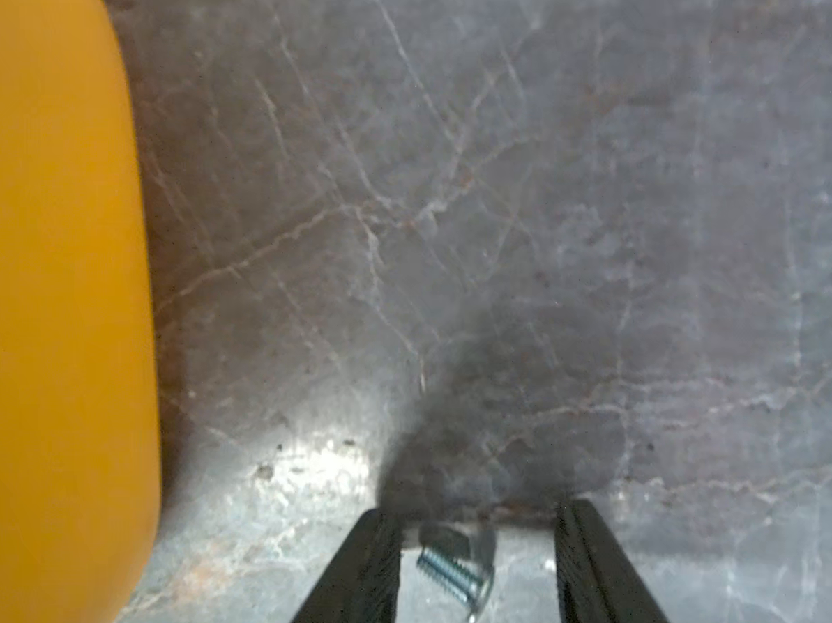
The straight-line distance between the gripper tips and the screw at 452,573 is 0.01 metres.
